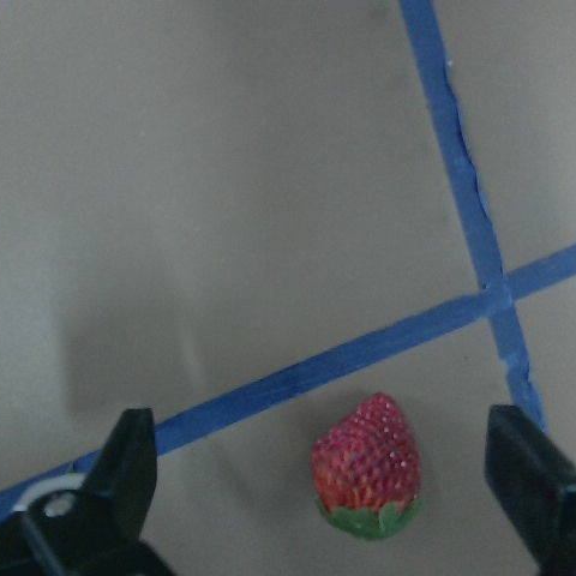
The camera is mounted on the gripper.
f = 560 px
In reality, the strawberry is 1.2 in wide.
